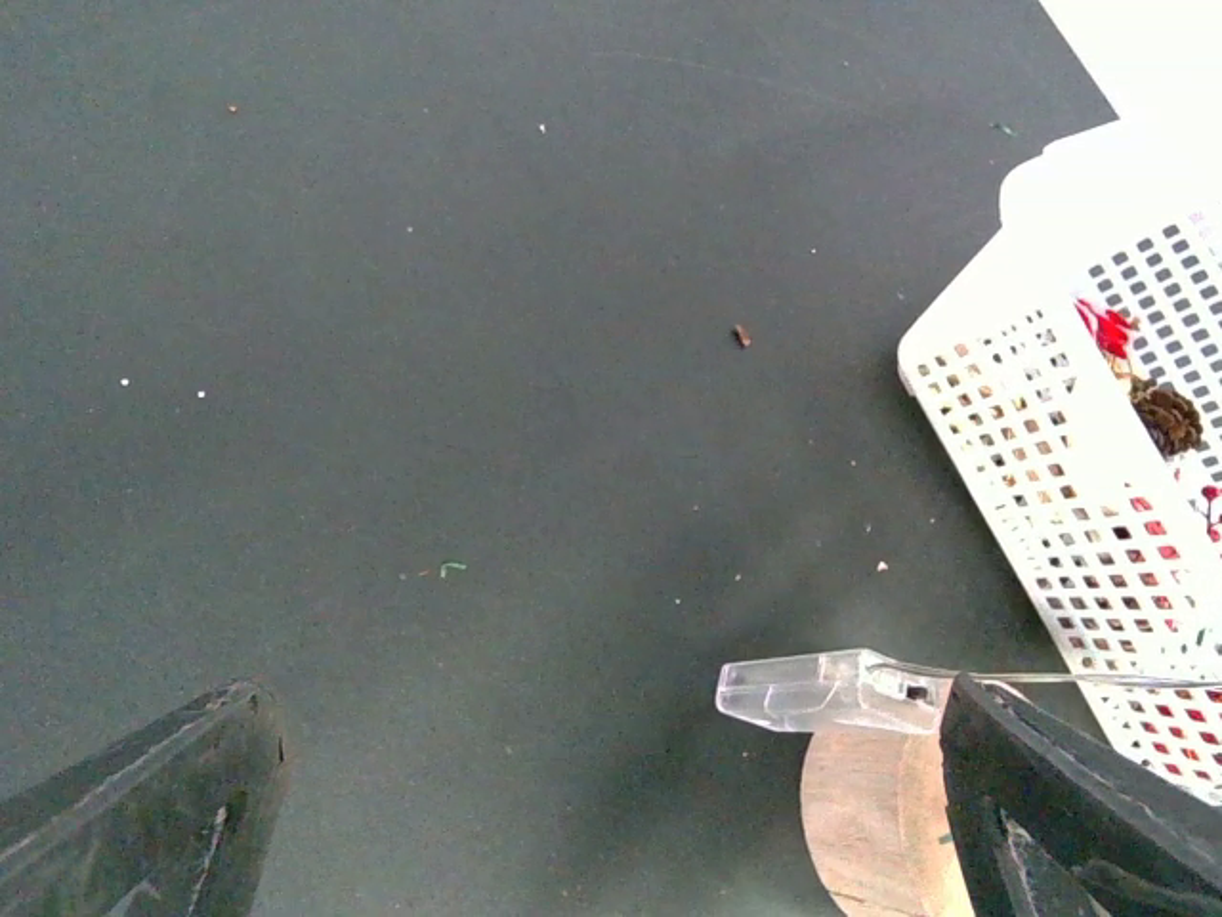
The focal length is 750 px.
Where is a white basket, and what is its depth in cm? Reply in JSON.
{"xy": [1096, 524], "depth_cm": 30.8}
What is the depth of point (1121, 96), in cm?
65.0
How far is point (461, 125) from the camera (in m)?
0.307
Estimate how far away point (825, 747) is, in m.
0.283
